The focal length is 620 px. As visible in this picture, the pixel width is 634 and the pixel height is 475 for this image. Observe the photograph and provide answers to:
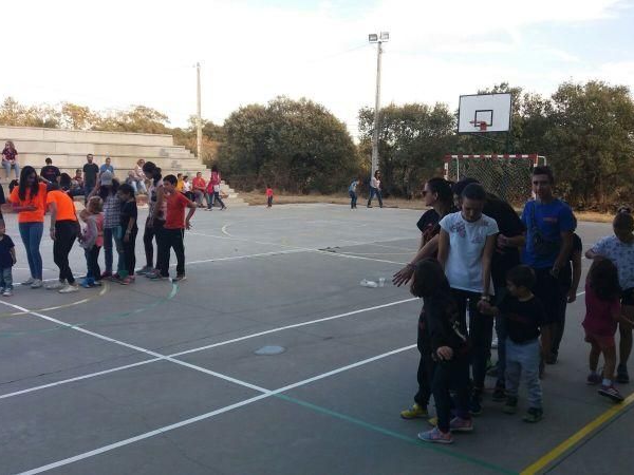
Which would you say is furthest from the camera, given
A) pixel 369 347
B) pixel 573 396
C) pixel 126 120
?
pixel 126 120

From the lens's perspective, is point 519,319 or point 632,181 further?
point 632,181

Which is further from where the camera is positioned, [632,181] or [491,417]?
[632,181]

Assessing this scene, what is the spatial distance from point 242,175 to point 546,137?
21.4 metres

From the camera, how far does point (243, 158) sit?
43.9 metres

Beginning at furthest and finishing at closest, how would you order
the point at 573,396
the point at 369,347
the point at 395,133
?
the point at 395,133 → the point at 369,347 → the point at 573,396

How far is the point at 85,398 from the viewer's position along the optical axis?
5181 mm

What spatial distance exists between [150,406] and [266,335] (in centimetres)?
229

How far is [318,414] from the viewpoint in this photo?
193 inches

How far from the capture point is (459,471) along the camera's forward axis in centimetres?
399

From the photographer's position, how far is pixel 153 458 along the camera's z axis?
4.11 metres

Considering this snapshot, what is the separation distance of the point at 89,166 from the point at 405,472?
22938 mm

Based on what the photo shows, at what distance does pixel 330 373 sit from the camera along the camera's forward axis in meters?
5.87

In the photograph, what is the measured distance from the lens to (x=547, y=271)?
18.5 feet

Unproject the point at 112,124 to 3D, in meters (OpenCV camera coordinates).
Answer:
(-18.10, -10.05, 54.94)

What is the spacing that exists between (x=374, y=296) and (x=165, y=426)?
521 cm

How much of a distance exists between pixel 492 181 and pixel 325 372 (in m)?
26.6

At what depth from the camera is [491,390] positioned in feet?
17.9

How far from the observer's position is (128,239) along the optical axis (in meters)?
9.96

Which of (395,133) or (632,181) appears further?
(395,133)

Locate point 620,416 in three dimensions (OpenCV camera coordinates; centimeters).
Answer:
(239, 141, 490)

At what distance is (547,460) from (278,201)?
95.6 feet

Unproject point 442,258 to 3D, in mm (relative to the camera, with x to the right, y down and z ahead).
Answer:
(1008, 166, 5007)
